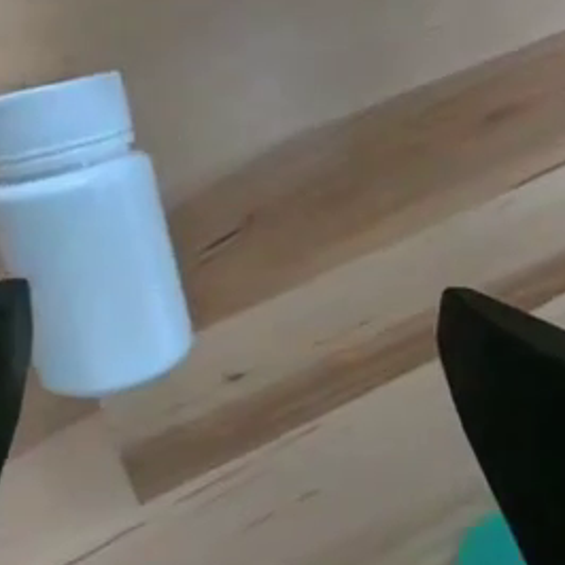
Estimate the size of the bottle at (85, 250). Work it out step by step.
True size ≈ 7.0 cm
Opposite edges: (45, 86), (119, 390)
Size in pixels = √((119 - 45)² + (390 - 86)²) = 313 px
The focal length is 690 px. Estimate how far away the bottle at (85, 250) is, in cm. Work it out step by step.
Depth = focal length · true size / size in pixels = 690 · 7.0 / 313 = 15.4 cm
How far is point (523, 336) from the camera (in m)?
0.09
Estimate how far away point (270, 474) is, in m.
0.22
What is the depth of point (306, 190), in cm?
20.6
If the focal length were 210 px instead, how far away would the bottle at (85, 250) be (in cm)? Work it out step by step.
Depth = focal length · true size / size in pixels = 210 · 7.0 / 313 = 4.7 cm
